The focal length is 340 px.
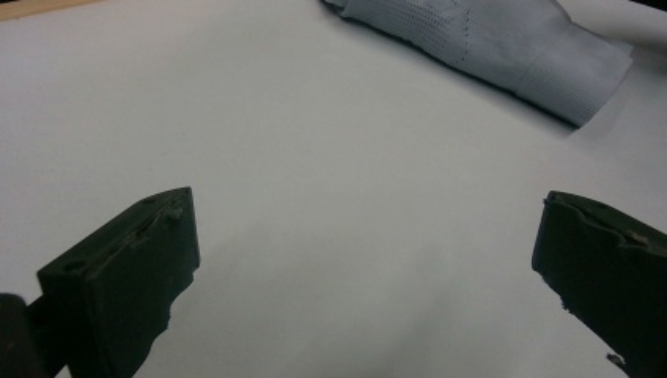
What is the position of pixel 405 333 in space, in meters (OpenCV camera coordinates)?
(0.031, 0.060, 0.142)

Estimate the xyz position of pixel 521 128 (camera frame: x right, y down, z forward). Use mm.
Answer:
(137, -43, 245)

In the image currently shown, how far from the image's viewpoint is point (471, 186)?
0.662 feet

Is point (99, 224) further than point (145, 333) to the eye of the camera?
Yes

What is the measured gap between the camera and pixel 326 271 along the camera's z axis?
15.8cm

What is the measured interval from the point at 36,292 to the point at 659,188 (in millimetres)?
339

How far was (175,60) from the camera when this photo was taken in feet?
0.88

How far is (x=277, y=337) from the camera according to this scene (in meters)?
0.14

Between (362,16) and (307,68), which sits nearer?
(307,68)

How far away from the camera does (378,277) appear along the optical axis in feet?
0.52

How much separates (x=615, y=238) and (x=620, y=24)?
50.1 cm

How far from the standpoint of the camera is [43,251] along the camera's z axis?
0.499 feet

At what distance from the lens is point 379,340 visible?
139mm

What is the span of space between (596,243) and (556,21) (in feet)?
0.86

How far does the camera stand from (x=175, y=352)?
129 millimetres

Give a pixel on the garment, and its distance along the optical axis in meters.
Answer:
[490,48], 0.265 meters

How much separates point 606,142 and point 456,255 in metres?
0.17

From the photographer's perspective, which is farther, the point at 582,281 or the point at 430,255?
the point at 430,255
